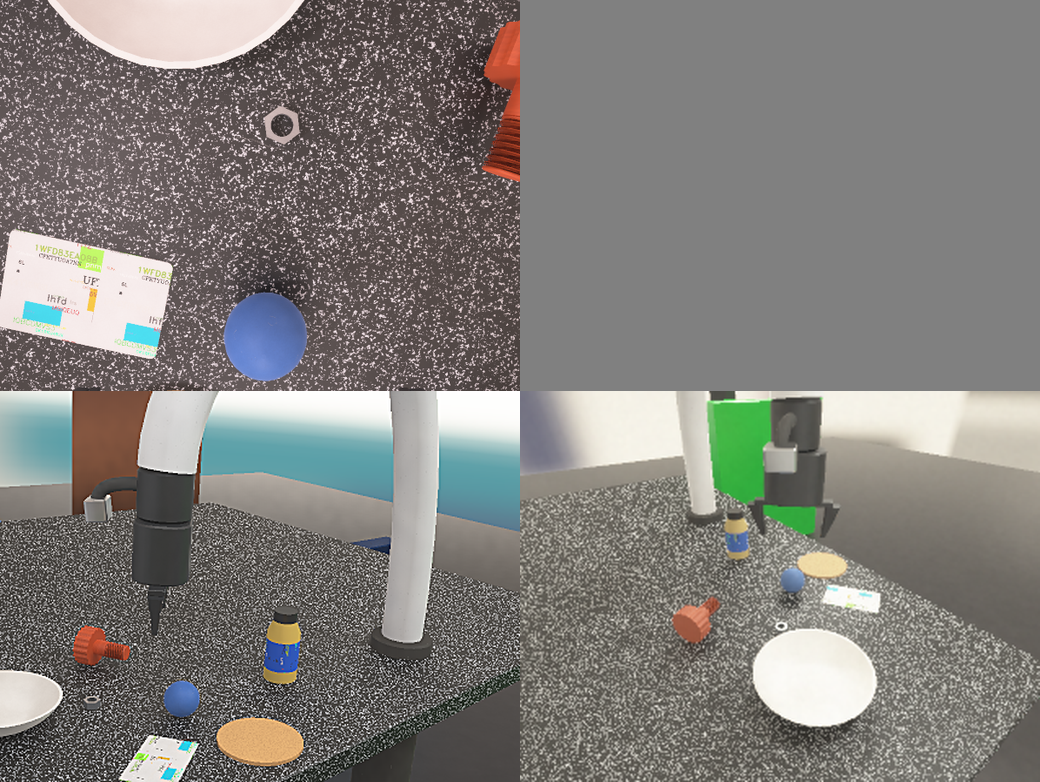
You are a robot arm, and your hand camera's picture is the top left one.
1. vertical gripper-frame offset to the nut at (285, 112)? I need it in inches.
You need 3.0 in up.
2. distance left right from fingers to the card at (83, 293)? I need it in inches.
3.8 in left, approximately.
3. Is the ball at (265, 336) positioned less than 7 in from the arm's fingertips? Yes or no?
yes
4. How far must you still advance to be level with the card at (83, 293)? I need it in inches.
4.3 in forward.
